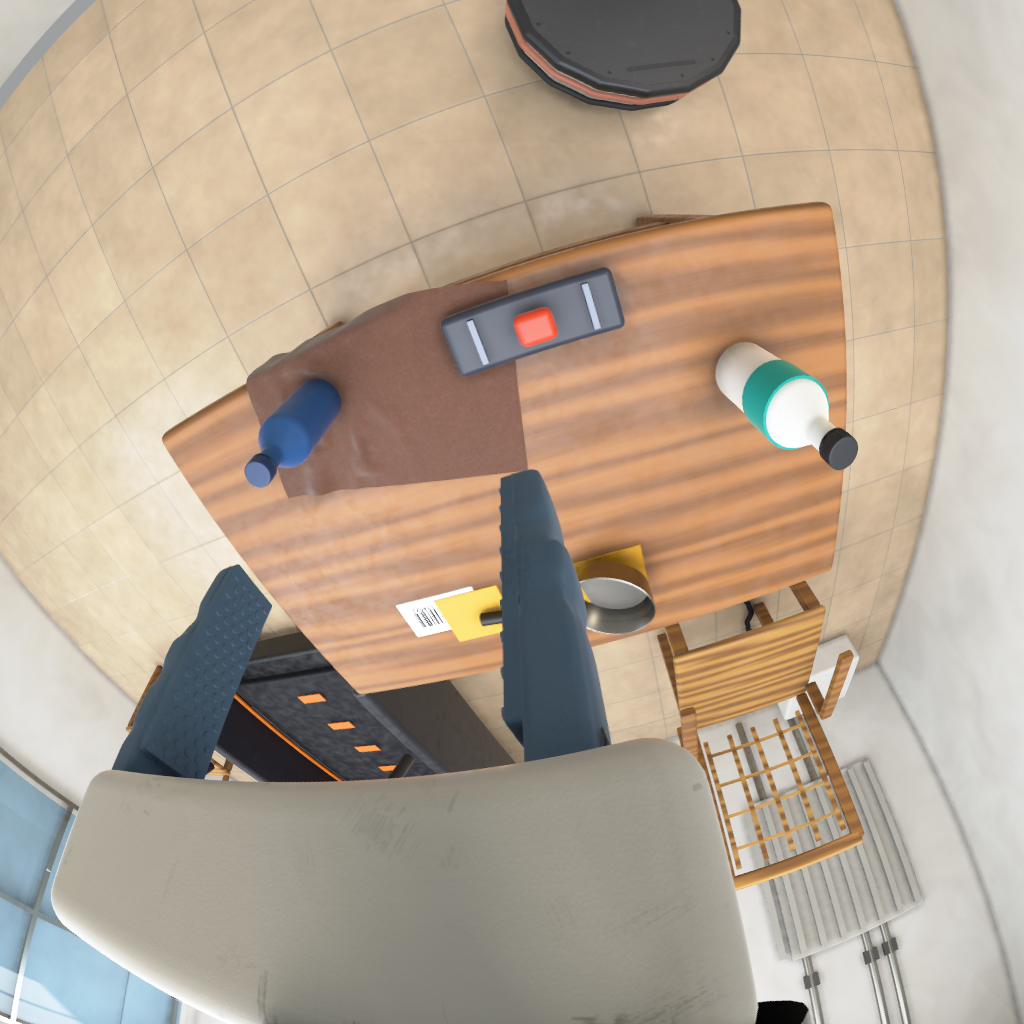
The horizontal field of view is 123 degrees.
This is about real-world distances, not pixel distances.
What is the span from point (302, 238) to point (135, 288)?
60.0 centimetres

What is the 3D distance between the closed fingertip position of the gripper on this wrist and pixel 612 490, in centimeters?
49.9

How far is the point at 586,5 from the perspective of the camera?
1.767 feet

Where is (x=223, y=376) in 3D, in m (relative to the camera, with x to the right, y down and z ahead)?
(-0.863, -0.405, 1.203)

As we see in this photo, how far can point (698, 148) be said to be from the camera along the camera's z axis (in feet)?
2.92

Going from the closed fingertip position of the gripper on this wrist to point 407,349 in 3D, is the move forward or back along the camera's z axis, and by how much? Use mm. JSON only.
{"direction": "forward", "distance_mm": 366}

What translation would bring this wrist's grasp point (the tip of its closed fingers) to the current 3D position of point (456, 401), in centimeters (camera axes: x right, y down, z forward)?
(-6.4, -12.8, 40.5)

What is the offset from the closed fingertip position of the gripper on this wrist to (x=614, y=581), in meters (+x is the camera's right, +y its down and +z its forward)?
(0.150, 0.103, 0.542)

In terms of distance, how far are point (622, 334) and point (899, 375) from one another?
4.743 ft

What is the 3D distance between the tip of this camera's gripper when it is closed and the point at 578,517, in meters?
0.51

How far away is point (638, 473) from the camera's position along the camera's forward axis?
0.60 meters

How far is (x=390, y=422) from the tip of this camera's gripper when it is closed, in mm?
452

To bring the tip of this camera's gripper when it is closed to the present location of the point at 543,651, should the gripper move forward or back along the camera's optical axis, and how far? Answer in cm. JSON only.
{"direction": "back", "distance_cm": 6.0}

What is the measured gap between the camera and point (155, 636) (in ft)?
6.20

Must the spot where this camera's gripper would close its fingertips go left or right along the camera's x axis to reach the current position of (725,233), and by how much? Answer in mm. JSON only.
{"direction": "right", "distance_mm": 237}

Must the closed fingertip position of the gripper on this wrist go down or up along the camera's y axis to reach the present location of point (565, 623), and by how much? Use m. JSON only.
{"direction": "down", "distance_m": 0.020}

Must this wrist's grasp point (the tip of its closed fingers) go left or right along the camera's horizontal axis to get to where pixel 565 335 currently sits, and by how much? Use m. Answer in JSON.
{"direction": "right", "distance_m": 0.057}

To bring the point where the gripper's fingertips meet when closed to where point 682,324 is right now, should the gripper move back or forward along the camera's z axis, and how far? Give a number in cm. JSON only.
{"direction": "forward", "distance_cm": 35.5}

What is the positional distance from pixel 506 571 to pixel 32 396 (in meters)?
2.20

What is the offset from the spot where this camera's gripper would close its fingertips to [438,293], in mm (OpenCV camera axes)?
(-78, -233, 332)
